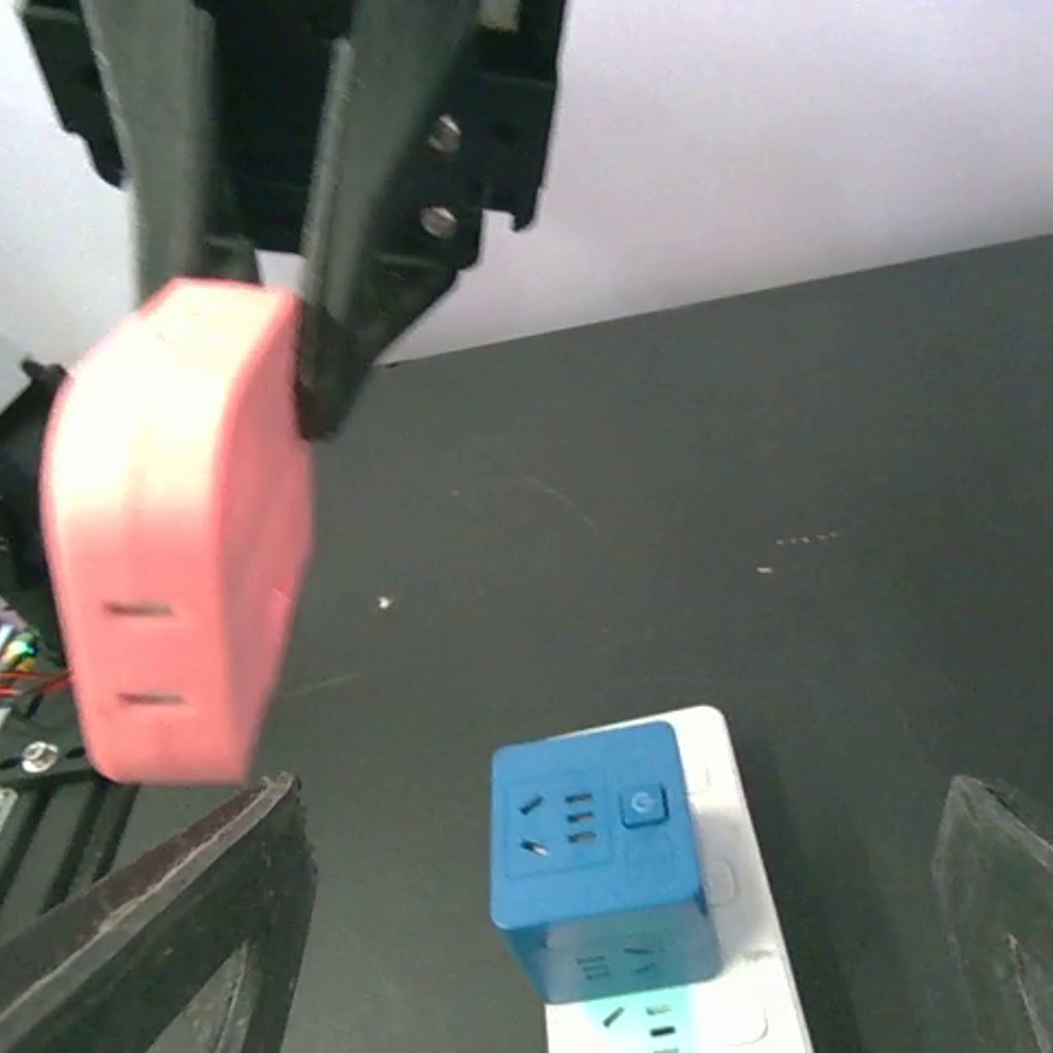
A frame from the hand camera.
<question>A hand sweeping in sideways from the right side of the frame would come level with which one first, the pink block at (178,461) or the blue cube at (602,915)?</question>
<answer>The blue cube</answer>
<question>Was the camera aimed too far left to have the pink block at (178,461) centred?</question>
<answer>No</answer>
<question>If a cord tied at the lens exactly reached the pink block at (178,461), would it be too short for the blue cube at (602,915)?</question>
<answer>Yes</answer>
